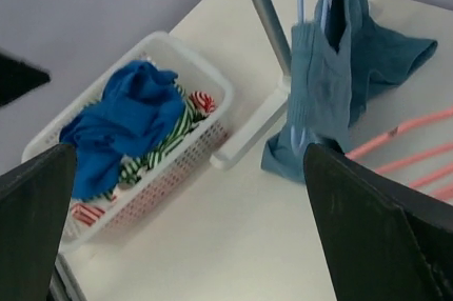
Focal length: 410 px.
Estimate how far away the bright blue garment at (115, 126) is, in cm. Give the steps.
Physical size ≈ 10.9 cm
Opposite edges: (93, 104), (143, 154)
Size in pixels = √((143 − 93)² + (154 − 104)²) = 71 px
Depth = focal length × physical size ÷ size in pixels = 410 × 10.9 ÷ 71 = 62.9 cm
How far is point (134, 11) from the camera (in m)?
0.899
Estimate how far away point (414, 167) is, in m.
0.521
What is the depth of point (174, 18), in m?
0.971
